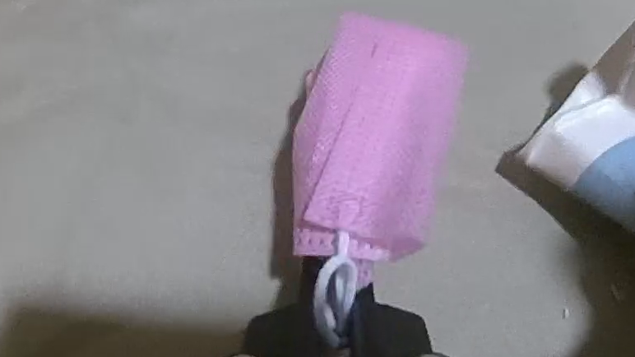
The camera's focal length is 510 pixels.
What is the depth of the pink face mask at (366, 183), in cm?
12.2
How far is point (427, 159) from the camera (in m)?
0.12
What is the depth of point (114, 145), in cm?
15.1
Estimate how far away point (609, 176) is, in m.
0.12
